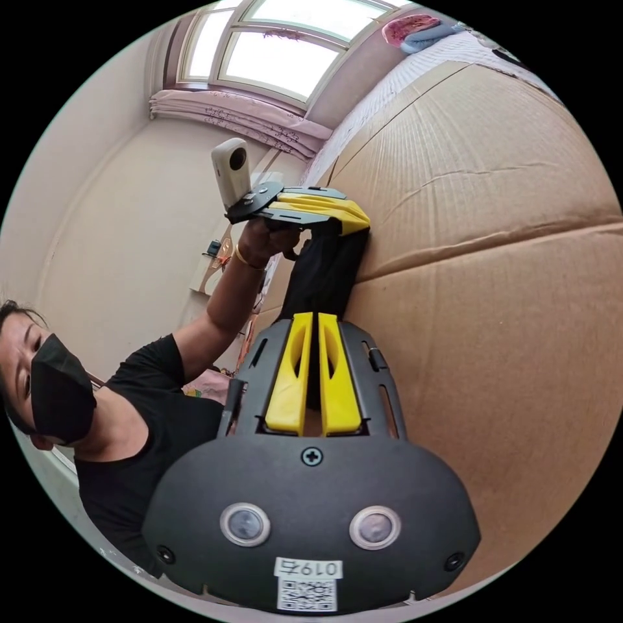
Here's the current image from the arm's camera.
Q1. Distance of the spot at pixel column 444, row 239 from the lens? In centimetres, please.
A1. Close to 15.4 centimetres.

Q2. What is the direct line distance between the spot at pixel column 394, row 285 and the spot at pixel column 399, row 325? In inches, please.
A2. Roughly 2.1 inches.

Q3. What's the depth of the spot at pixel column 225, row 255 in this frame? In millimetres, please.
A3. About 1939 millimetres.

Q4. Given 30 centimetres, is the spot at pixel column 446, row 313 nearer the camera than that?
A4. Yes.

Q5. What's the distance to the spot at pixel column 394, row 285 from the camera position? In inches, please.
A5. 8.2 inches, roughly.

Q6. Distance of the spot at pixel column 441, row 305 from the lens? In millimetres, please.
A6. It's 144 millimetres away.

